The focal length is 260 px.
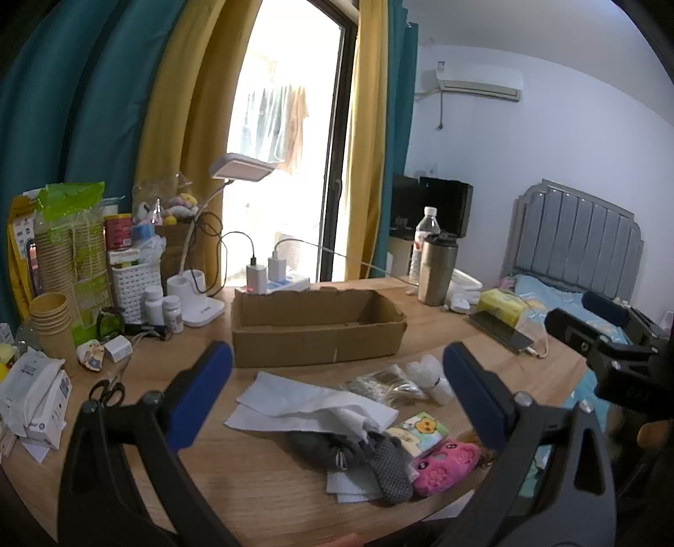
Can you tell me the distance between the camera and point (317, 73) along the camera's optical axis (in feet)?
5.113

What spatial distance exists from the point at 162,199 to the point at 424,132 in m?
2.317

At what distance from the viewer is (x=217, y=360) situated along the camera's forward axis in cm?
9.4

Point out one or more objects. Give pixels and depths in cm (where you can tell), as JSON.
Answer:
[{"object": "open cardboard box", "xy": [316, 326]}, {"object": "desk lamp", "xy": [242, 168], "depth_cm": 34.7}, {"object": "pink plush", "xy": [445, 465], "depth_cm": 17.7}, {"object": "steel tumbler", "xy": [436, 269], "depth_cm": 56.6}, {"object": "yellow cartoon", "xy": [419, 429], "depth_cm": 22.8}]

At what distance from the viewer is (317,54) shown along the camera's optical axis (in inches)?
59.98

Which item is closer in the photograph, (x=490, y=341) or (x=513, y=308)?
(x=490, y=341)

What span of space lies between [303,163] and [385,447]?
1817 mm

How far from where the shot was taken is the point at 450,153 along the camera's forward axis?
1.995m

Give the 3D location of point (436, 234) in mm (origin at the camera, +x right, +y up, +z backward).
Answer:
(243, 92, -588)

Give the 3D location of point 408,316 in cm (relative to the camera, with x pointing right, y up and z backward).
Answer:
(15.9, -9.6, -54.2)

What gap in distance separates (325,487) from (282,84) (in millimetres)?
2115

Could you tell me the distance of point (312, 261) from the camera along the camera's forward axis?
1770 millimetres

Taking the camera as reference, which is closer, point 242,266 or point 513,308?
point 513,308

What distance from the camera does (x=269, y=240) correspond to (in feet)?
6.678

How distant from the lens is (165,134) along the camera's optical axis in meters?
0.460

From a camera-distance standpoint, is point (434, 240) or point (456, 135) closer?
point (434, 240)

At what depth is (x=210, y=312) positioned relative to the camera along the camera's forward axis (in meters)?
0.453

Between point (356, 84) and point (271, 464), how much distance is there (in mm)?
1381
